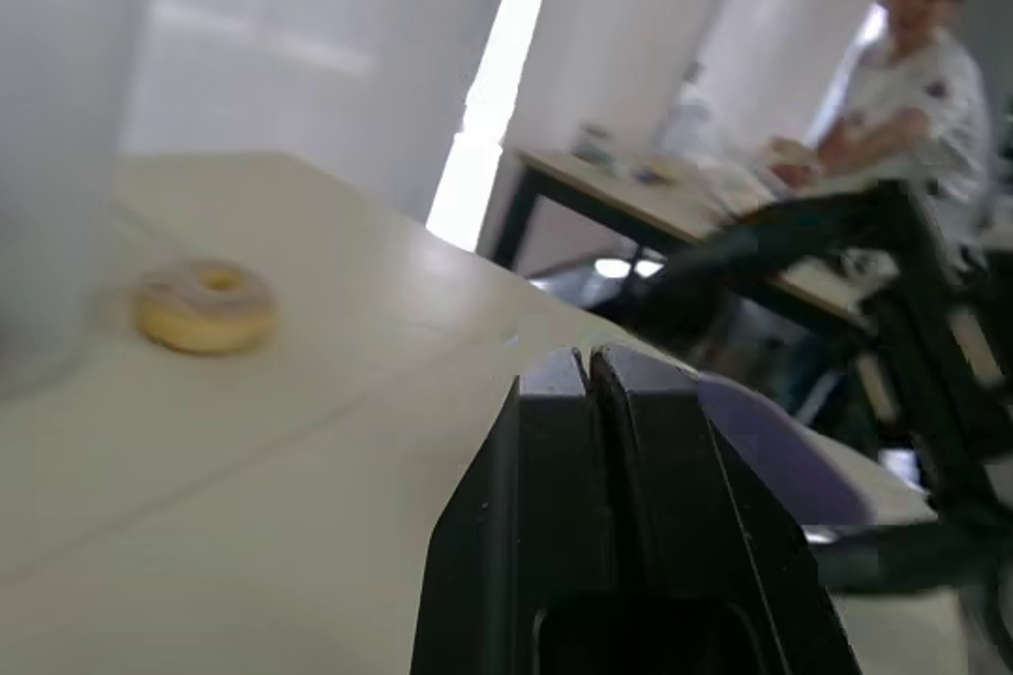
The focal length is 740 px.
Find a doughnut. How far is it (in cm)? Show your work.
Pixel: (207, 306)
Endpoints: (132, 307), (276, 307)
Size in pixels = 276 − 132 = 144 px
Physical size ≈ 8.6 cm
Depth = focal length × physical size / size in pixels = 740 × 8.6 / 144 = 44.2 cm
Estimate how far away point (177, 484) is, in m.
0.34
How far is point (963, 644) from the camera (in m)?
0.44
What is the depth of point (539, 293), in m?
0.76
